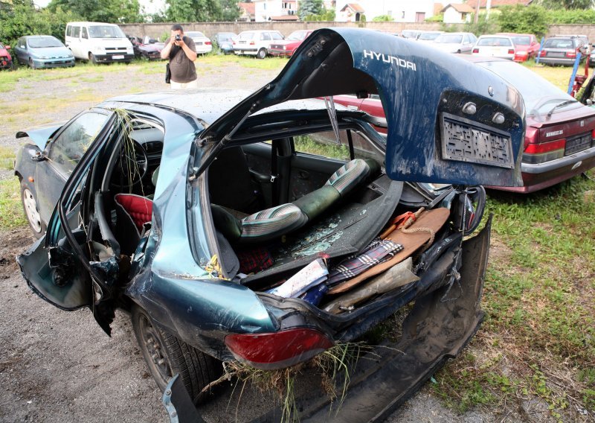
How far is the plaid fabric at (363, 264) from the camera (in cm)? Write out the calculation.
Opposite edges: (326, 284), (401, 245)
Physical size ≈ 41.8 cm
Apparent size = √((401 - 326)² + (284 - 245)²) = 85 px
Focal length ≈ 440 px
Distance from the camera = focal length × physical size / apparent size = 440 × 41.8 / 85 = 216.4 cm
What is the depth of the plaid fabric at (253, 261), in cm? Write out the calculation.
Opposite edges: (238, 261), (273, 261)
Physical size ≈ 19.4 cm
Apparent size = 273 - 238 = 35 px
Distance from the camera = focal length × physical size / apparent size = 440 × 19.4 / 35 = 243.9 cm
